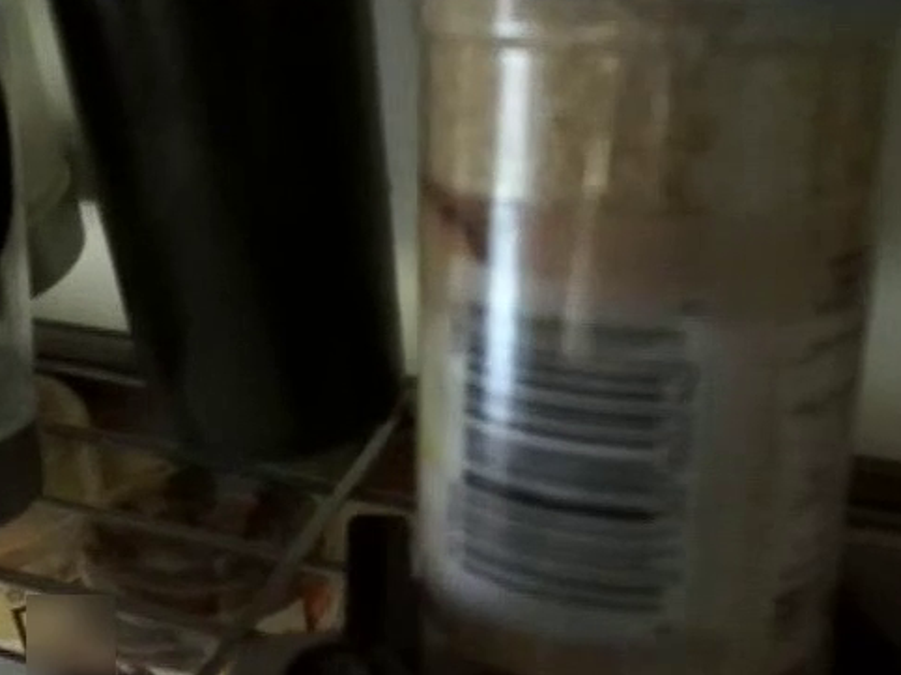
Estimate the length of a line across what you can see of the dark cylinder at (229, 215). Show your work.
Actual span ≈ 3.7 cm
Edge pixels: (103, 229), (387, 198)
Apparent span = √((387 - 103)² + (229 - 198)²) = 286 px
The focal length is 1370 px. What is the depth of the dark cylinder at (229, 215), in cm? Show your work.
Distance from the camera = focal length × actual span / apparent span = 1370 × 3.7 / 286 = 17.7 cm
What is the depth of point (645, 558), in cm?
12.2
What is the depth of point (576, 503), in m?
0.121
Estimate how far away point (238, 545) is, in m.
0.225
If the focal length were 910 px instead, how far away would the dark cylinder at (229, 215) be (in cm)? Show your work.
Distance from the camera = focal length × actual span / apparent span = 910 × 3.7 / 286 = 11.8 cm
